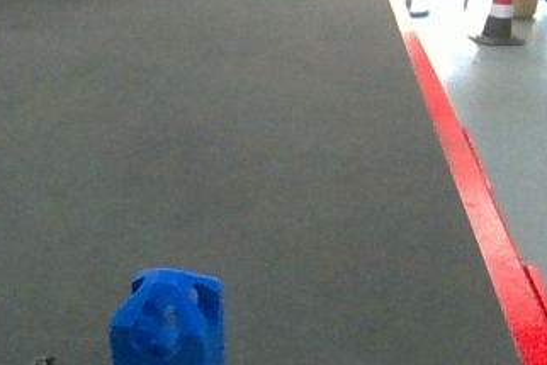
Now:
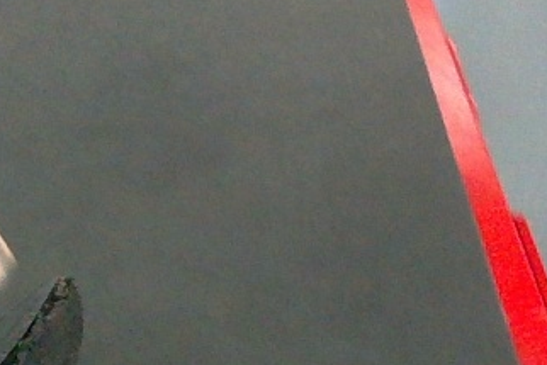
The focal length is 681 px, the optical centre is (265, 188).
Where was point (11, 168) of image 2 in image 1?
[45, 206]
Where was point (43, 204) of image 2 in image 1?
[72, 234]
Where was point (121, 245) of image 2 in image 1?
[142, 268]
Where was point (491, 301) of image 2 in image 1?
[502, 331]
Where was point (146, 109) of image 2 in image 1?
[176, 168]
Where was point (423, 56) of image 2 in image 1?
[440, 142]
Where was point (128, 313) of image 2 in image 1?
hidden
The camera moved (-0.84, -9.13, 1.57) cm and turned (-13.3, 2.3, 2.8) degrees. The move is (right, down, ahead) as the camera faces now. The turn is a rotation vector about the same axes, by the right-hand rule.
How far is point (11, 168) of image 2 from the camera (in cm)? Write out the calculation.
Same point in image 1: (45, 206)
Lens distortion: small
Without the rotation = (45, 206) rotated by (13.3, -2.3, -2.8) degrees = (7, 57)
Shift in y = 57 - 168 = -111 px
Pixels from centre = 57 - 188 = -131 px
Depth = (focal length × move down - pixels from centre × move ahead) / shift = (681 × (-9.13) - (-131) × 1.57) / (-111) = (-6217.53 - (-205.67)) / (-111) = -6011.86 / (-111) = 54.2 cm
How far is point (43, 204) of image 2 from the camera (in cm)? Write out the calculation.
Same point in image 1: (72, 234)
Lens distortion: small
Without the rotation = (72, 234) rotated by (13.3, -2.3, -2.8) degrees = (39, 85)
Shift in y = 85 - 204 = -119 px
Pixels from centre = 85 - 188 = -103 px
Depth = (focal length × move down - pixels from centre × move ahead) / shift = (681 × (-9.13) - (-103) × 1.57) / (-119) = (-6217.53 - (-161.71)) / (-119) = -6055.82 / (-119) = 50.9 cm
